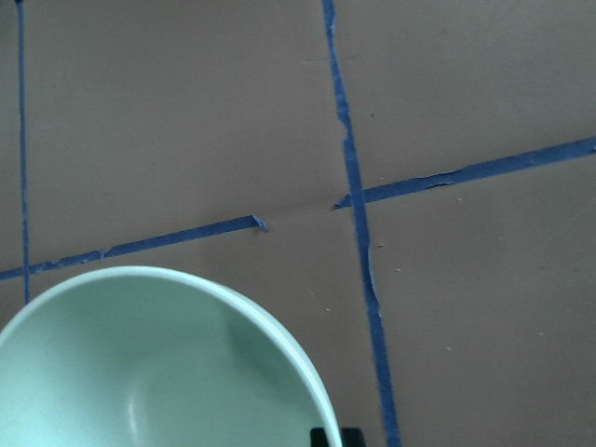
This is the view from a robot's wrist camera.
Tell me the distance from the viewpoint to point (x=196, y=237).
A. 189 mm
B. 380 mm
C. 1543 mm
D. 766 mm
B
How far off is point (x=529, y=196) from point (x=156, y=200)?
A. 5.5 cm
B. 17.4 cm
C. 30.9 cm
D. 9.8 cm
C
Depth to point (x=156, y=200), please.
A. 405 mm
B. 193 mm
A
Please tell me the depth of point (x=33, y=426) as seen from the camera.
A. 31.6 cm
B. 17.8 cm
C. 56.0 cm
B
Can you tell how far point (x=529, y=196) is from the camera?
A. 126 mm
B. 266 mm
B
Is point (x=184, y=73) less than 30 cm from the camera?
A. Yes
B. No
B
